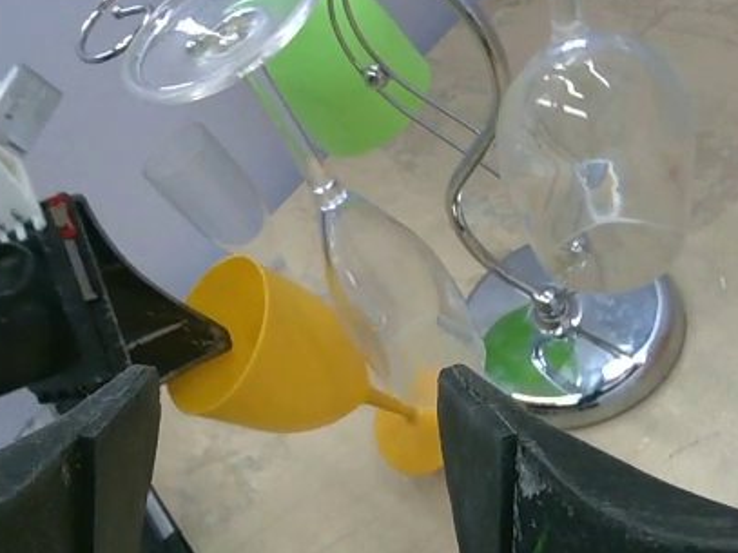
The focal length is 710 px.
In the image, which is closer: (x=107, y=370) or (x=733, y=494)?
(x=107, y=370)

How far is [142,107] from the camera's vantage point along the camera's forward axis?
0.675m

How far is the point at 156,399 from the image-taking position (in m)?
0.140

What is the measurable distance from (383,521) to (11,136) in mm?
329

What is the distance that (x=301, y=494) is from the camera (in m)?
0.516

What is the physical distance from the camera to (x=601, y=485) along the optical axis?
8.6 centimetres

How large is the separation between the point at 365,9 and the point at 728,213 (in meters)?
0.279

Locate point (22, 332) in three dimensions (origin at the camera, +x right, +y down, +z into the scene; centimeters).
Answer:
(-14.6, 2.4, 28.8)

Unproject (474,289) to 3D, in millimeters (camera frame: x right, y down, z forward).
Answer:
(76, 10, 532)

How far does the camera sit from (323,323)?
0.358m

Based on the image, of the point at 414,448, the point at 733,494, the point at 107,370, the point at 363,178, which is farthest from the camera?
the point at 363,178

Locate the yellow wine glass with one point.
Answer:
(278, 347)

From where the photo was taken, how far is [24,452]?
0.093 meters

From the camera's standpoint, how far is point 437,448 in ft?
1.472

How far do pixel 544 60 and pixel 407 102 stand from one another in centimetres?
15.8

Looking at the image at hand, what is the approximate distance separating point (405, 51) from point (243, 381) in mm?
223

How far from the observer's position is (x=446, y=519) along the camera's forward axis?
1.488 ft

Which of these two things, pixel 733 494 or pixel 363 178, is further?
pixel 363 178
